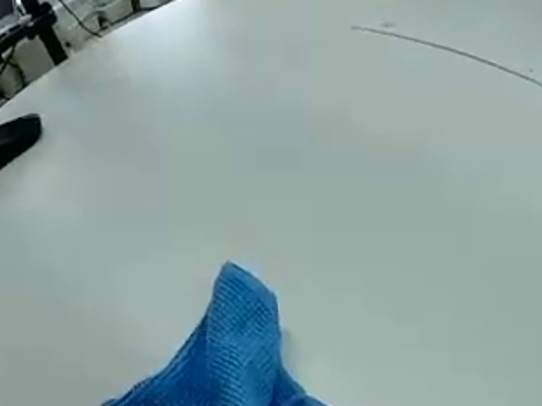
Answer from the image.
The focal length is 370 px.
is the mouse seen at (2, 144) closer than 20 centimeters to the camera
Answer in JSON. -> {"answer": false}
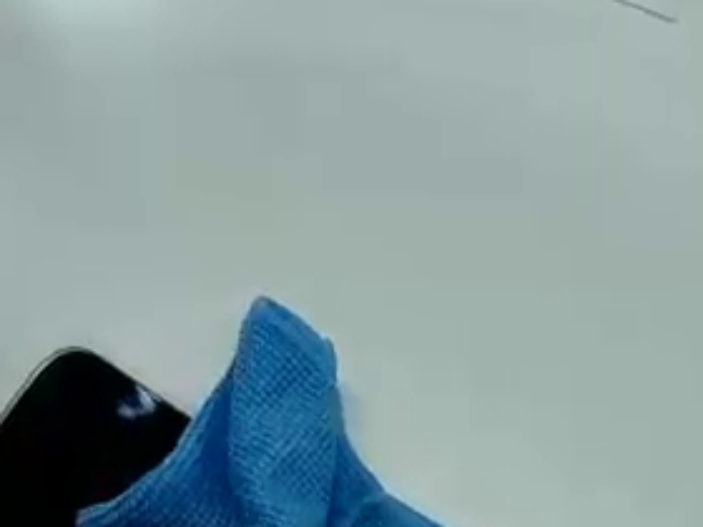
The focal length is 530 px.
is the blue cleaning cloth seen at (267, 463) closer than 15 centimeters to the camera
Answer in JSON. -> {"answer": true}
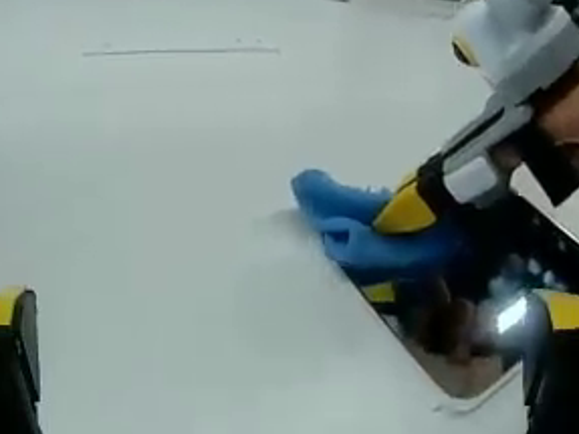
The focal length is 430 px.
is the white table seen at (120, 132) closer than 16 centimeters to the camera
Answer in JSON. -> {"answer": false}
